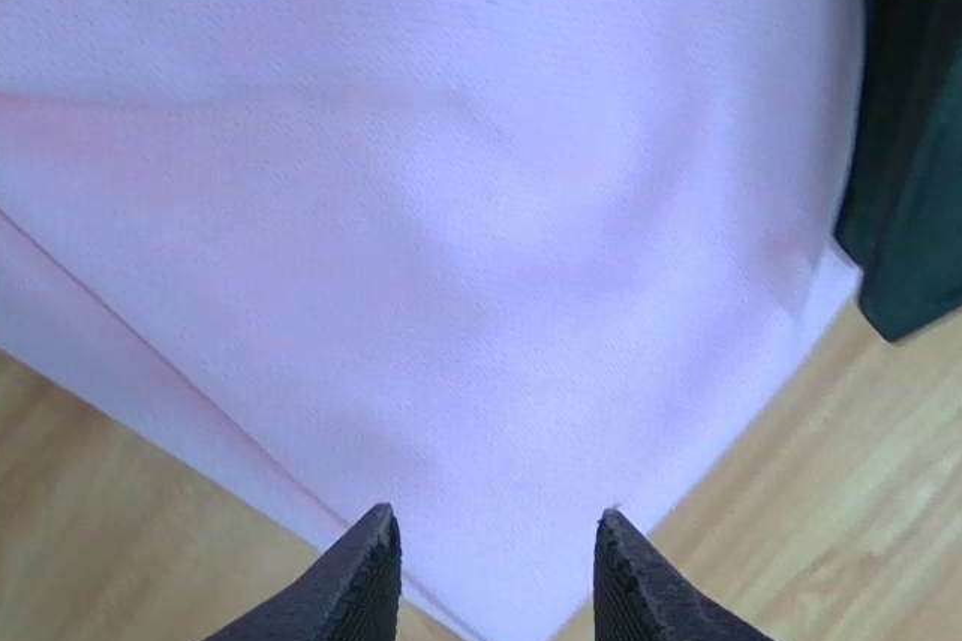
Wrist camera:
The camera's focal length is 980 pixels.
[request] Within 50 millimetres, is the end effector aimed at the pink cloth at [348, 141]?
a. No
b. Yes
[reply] b
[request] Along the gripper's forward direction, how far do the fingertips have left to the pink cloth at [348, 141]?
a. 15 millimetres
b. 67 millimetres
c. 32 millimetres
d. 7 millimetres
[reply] b
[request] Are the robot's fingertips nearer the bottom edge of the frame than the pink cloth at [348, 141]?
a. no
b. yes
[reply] b
